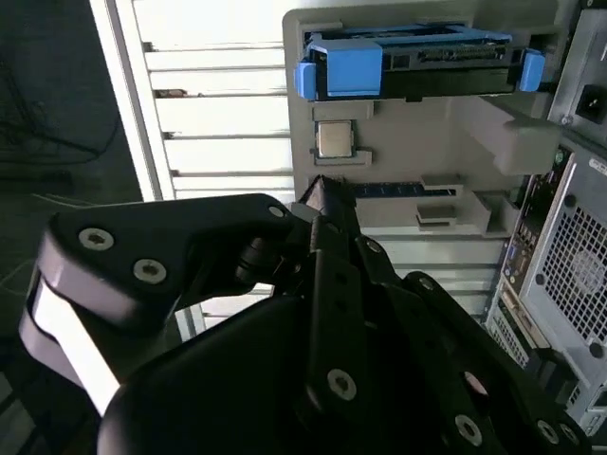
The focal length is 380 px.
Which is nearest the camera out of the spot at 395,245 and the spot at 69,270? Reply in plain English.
Of the spot at 395,245 and the spot at 69,270, the shallower in depth is the spot at 69,270.
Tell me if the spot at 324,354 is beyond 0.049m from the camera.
yes
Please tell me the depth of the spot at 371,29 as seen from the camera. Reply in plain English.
The spot at 371,29 has a depth from the camera of 0.29m.
